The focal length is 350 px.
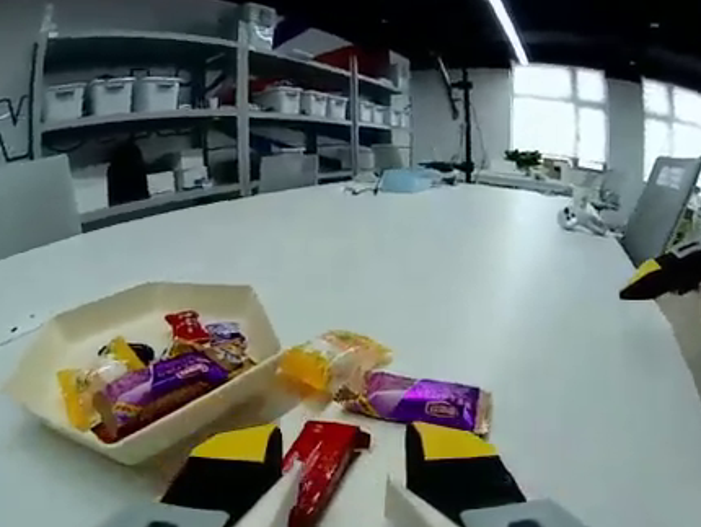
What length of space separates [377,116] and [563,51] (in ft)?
10.874

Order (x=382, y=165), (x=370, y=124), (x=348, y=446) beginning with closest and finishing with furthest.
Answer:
(x=348, y=446) < (x=382, y=165) < (x=370, y=124)

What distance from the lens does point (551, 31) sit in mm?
3254

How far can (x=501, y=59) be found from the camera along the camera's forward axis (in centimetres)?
444.2

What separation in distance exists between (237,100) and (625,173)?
5.100m

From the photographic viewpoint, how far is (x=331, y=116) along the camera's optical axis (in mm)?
3080

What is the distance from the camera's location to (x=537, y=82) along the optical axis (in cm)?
427.3

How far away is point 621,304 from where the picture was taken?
0.309 m

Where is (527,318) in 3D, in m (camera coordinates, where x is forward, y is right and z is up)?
(0.294, 0.168, -0.051)

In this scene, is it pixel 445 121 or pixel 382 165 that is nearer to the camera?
pixel 382 165

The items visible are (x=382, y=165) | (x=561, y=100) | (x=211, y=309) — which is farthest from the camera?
(x=561, y=100)

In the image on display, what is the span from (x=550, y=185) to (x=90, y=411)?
3328 millimetres

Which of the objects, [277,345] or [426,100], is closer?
[277,345]

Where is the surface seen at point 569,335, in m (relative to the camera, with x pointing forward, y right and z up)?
(0.259, 0.197, -0.062)

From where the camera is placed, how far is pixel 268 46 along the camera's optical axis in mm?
2275

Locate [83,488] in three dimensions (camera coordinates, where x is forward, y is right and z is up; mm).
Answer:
(107, -137, -114)

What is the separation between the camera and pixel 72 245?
612 mm

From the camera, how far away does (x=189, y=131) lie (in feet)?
8.291

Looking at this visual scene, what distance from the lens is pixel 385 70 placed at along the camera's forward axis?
419.9 centimetres

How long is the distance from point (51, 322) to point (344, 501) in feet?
0.879

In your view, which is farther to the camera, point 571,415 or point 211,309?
point 211,309

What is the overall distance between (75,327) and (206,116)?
7.262 feet

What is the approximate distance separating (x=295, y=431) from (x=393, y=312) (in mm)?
165
